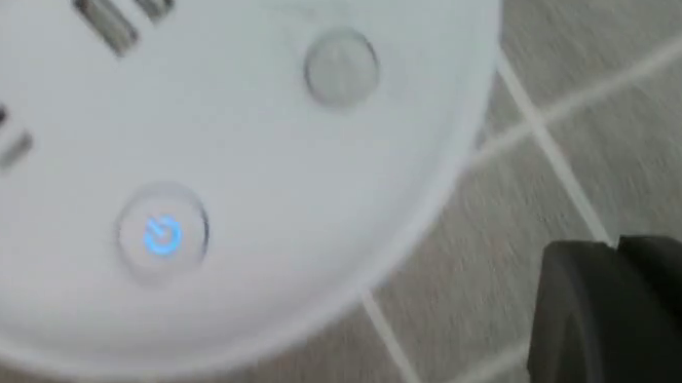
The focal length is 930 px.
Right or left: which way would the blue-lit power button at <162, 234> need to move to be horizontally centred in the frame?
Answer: right
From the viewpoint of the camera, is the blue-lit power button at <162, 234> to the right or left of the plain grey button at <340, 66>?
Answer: left
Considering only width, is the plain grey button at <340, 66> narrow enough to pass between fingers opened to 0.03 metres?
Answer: Yes.
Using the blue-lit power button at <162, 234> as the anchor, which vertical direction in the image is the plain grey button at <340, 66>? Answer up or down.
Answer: up
